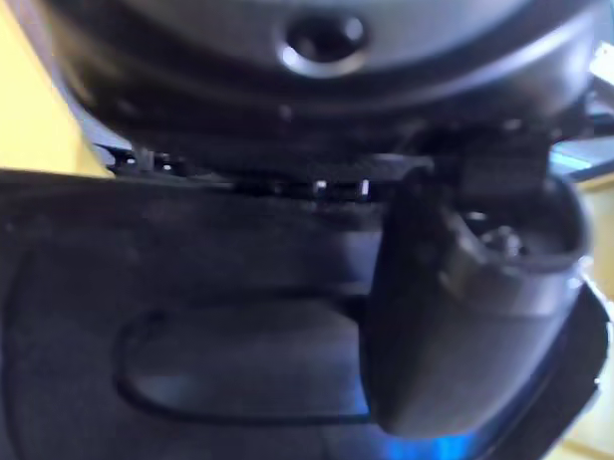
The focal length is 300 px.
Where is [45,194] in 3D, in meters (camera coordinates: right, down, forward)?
(-0.114, -0.015, 0.136)

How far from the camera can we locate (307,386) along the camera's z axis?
8.7cm

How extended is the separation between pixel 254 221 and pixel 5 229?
0.258 ft

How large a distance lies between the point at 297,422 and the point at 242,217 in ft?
0.213

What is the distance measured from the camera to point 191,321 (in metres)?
0.086

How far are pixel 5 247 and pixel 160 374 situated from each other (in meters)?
0.059

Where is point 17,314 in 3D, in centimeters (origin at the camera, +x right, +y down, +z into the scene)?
(-7.7, 2.3, 8.1)

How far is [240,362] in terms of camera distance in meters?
0.085

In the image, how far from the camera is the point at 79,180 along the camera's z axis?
0.155m

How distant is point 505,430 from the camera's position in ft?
0.324

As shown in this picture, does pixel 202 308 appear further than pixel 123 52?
Yes

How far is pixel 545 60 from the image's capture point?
36 millimetres

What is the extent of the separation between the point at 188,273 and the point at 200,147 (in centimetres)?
5.1

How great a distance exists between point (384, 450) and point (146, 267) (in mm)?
89

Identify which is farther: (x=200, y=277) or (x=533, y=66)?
(x=200, y=277)

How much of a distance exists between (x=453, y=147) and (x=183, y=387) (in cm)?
8.7

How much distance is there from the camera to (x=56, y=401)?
77 mm

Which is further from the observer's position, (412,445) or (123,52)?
(412,445)

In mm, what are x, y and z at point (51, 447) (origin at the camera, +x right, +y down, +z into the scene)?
(-66, 56, 75)

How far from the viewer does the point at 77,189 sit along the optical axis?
0.146m

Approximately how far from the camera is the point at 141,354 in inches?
3.26
